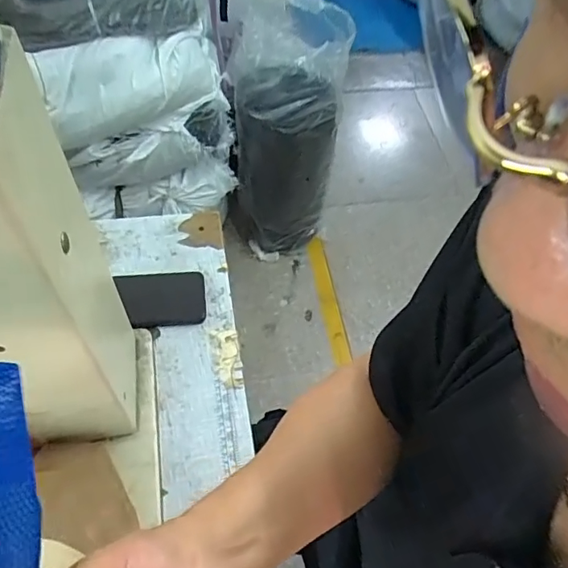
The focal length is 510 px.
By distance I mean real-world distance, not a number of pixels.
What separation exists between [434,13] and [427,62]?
325mm

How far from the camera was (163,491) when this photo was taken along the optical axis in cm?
61.5

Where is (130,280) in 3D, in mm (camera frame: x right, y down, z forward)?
(-225, -5, 753)

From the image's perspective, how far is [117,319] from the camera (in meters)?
0.720

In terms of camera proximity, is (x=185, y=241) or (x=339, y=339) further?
(x=339, y=339)

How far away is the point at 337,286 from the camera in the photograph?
5.349 feet

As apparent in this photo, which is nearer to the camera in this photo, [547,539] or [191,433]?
[547,539]

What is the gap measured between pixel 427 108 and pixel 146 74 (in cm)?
138.5

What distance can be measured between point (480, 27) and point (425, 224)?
0.869 meters

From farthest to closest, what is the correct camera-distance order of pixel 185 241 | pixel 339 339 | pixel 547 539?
pixel 339 339 → pixel 185 241 → pixel 547 539

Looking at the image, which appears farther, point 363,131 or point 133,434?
point 363,131

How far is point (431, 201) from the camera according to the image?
2.001 metres

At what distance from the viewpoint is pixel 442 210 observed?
81.09 inches

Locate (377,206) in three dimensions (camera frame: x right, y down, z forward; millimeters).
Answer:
(335, -277, 1839)

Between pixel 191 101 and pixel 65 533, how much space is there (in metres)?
0.953

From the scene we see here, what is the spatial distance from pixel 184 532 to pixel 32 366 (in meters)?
0.237

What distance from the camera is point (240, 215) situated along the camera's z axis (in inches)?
63.18

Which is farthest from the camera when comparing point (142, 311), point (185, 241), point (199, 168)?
point (199, 168)

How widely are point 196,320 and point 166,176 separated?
69.2cm

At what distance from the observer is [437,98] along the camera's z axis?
216.4 centimetres

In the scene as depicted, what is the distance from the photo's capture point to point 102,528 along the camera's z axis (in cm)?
55.4

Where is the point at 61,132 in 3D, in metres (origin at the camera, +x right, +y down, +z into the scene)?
(-0.506, -0.345, 1.165)

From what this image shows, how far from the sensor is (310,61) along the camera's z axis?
3.638 ft
